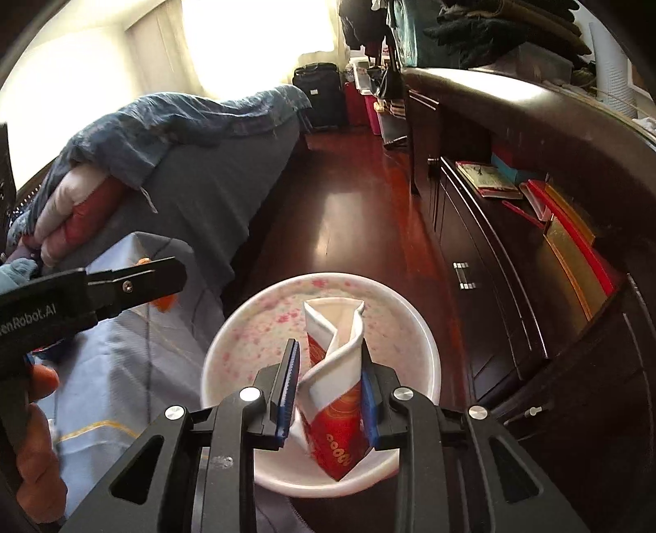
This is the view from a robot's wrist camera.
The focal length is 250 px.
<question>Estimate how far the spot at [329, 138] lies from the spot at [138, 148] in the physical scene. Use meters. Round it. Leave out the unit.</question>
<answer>2.03</answer>
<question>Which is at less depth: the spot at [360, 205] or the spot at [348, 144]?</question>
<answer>spot at [360, 205]</answer>
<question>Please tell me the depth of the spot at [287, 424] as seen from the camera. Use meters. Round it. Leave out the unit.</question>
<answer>0.07</answer>
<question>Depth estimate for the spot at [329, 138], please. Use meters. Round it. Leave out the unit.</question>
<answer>2.04</answer>
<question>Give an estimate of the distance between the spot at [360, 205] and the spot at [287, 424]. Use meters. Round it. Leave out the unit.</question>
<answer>1.19</answer>
